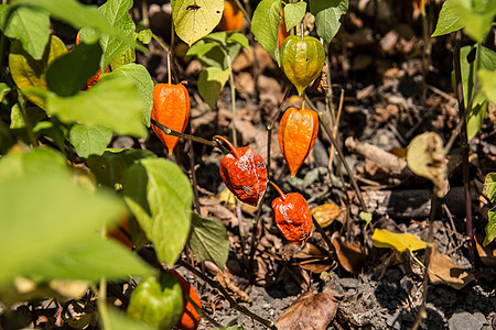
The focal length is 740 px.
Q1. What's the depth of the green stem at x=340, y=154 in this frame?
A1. around 0.583 m

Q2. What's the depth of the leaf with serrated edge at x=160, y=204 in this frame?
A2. around 0.401 m

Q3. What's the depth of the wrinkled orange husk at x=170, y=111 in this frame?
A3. around 0.515 m

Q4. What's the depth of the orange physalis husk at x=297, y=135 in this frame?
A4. around 0.509 m

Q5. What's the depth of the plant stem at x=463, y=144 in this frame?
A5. around 0.554 m

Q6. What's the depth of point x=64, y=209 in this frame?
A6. around 0.305 m

